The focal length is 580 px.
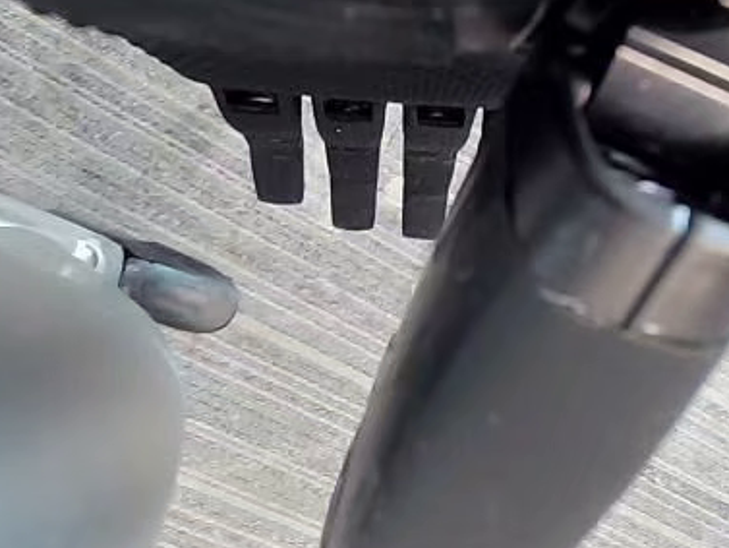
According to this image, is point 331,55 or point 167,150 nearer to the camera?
point 331,55

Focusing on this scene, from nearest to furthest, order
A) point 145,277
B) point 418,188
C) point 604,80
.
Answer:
point 604,80 → point 418,188 → point 145,277

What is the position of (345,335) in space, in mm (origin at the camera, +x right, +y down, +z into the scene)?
(-20, 68, 654)

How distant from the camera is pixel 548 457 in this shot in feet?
0.23

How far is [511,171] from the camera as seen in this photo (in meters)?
0.06

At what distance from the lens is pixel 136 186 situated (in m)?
0.62

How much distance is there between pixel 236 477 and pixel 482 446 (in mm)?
622

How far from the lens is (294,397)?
2.130ft

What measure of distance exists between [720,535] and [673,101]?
868 millimetres

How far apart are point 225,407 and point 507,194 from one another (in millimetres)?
620

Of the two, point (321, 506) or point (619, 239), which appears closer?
point (619, 239)

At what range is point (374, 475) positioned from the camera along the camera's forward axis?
8.0 cm

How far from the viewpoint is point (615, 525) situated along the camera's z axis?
70.0 cm

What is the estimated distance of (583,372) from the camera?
62 mm

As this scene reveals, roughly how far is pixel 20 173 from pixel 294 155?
0.56m

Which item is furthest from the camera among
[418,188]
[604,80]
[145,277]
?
[145,277]

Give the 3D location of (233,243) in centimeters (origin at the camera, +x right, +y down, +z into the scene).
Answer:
(-13.6, -3.3, 63.7)

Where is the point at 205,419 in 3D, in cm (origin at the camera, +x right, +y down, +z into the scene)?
(-16.1, 14.9, 63.9)

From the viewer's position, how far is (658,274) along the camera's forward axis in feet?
0.17

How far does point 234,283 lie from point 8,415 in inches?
18.02

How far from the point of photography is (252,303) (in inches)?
25.24

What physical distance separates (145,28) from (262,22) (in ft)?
0.04

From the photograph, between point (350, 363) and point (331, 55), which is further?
point (350, 363)
